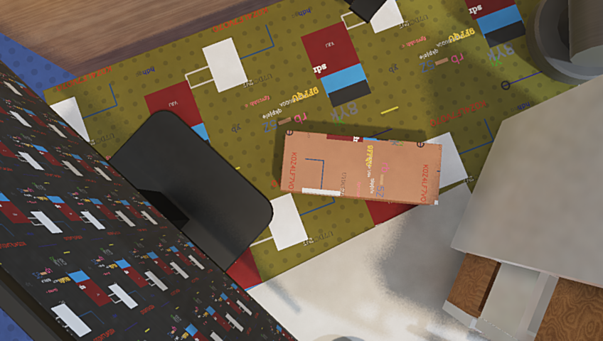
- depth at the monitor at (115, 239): 344 millimetres
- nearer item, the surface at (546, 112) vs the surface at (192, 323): the surface at (192, 323)
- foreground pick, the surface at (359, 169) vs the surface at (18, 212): the surface at (18, 212)
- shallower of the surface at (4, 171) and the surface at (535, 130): the surface at (4, 171)
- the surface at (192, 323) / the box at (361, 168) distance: 334 millimetres
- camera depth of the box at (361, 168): 605 millimetres
